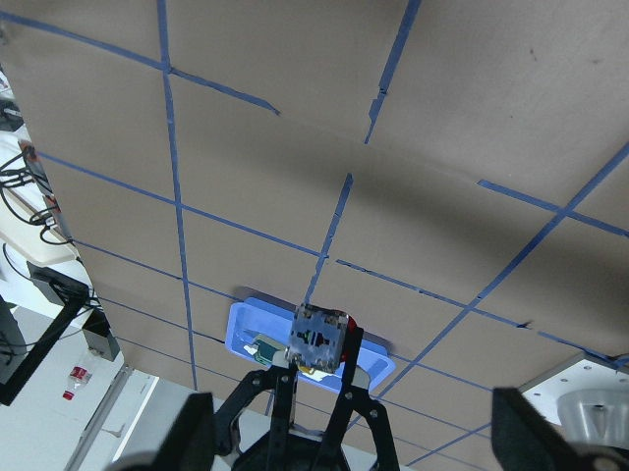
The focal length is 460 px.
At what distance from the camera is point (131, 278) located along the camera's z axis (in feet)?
3.157

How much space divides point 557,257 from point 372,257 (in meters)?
0.238

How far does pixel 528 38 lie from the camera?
38.1 cm

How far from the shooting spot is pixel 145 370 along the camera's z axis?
145.6cm

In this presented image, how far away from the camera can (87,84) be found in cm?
57.3

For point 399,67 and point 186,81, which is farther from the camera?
point 186,81

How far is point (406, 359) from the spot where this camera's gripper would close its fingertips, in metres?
0.748

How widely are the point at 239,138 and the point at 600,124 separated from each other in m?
0.385

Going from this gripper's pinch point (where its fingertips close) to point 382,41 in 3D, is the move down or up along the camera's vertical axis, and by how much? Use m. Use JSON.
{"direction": "up", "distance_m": 0.238}

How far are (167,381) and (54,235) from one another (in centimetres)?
66.3

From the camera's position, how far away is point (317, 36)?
43.4 cm

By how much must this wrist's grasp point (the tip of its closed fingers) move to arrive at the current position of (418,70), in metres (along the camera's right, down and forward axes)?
(0.085, -0.215, 0.270)

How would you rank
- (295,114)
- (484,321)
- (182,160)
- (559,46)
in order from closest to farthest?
(559,46) → (295,114) → (182,160) → (484,321)

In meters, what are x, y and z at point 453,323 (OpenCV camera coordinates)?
(0.221, 0.138, 0.730)

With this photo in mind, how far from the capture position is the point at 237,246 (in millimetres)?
748

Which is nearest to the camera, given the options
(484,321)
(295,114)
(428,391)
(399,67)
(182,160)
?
(399,67)

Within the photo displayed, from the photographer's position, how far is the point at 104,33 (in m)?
0.505

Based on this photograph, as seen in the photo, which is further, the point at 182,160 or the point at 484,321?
the point at 484,321

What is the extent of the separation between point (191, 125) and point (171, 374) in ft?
3.428

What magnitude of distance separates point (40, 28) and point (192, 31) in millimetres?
202

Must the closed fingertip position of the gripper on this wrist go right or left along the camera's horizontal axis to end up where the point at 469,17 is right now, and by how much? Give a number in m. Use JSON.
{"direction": "right", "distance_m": 0.117}

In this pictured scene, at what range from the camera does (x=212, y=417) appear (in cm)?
14.5

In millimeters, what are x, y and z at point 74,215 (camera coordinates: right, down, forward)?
(-440, -39, 833)

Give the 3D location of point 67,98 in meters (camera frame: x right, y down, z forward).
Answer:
(-0.328, -0.183, 0.603)

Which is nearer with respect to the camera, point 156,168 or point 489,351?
point 156,168

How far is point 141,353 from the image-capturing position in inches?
52.52

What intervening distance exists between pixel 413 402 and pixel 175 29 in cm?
87.4
